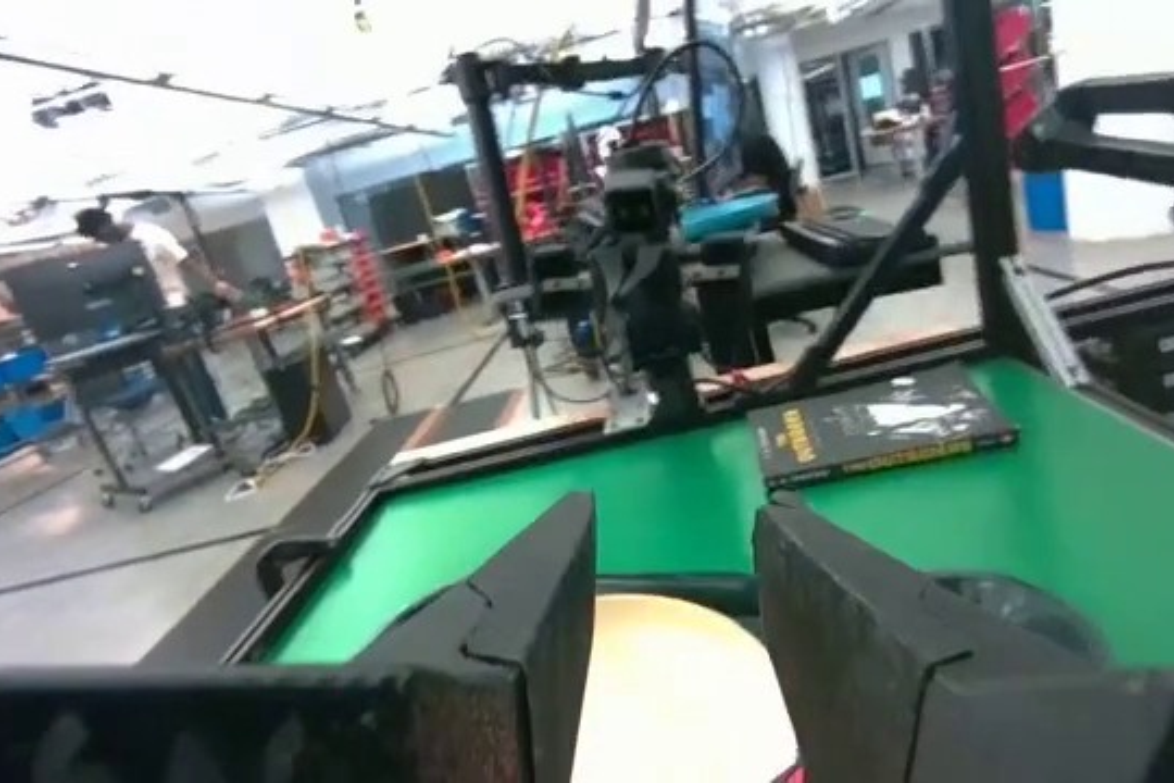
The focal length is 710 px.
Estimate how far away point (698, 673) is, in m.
0.401
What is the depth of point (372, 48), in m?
5.372
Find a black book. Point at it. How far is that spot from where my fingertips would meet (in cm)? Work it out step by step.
Where the fingertips would meet: pixel (676, 522), depth ≈ 11.0 cm
Black book: pixel (920, 416), depth ≈ 67.2 cm
Ahead = object depth - fingertip depth = 67.2 - 11.0 = 56.2 cm
Right of the fingertips ≈ 28.7 cm
Down from the fingertips ≈ -0.3 cm
Distance = sqrt(ahead^2 + right^2 + down^2) = sqrt(56.2^2 + 28.7^2 + (-0.3)^2) = 63.1 cm
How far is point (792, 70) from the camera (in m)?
5.111
